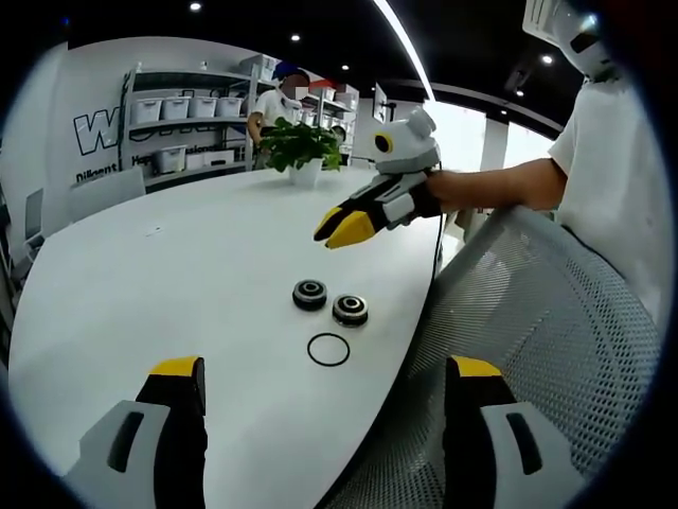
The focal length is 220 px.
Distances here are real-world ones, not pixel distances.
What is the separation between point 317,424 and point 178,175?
7.899 ft

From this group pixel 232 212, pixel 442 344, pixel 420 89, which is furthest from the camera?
pixel 420 89

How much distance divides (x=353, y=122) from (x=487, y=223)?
5110 mm

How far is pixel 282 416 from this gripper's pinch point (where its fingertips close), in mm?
92

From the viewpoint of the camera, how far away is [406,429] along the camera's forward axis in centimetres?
14.3

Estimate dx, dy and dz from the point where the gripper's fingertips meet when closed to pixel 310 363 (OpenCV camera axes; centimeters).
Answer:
(-2.7, 4.4, 8.8)

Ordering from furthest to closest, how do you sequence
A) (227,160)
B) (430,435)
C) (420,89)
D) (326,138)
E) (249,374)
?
(420,89) → (227,160) → (326,138) → (249,374) → (430,435)

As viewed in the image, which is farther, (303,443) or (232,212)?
(232,212)

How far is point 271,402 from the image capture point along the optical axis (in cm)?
15.9

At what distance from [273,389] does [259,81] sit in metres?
3.05

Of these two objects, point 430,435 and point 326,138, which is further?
point 326,138

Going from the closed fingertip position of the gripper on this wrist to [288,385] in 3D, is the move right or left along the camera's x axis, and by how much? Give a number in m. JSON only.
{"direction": "left", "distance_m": 0.045}

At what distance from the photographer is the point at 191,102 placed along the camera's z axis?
4.813 ft

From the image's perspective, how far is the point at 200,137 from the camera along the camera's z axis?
2174 mm

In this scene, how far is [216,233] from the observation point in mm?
440

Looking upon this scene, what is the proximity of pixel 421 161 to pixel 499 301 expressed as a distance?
6.84 inches

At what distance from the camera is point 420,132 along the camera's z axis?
211mm

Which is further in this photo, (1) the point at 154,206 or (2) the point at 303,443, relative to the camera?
(1) the point at 154,206

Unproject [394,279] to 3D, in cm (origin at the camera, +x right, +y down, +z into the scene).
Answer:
(9.7, 3.3, 35.1)

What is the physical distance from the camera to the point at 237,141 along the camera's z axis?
8.538 ft

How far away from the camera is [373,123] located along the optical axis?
201.60 inches

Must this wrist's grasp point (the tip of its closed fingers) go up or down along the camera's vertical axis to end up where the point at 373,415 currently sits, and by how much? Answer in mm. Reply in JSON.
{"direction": "down", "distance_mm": 76}

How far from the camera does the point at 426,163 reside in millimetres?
223

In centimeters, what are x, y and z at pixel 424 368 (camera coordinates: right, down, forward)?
(9.6, 11.8, 20.7)

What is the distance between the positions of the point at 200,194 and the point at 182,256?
20.79 inches

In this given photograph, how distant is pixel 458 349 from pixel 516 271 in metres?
0.11

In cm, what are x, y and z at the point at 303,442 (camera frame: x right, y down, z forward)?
(-2.4, 14.3, 13.0)
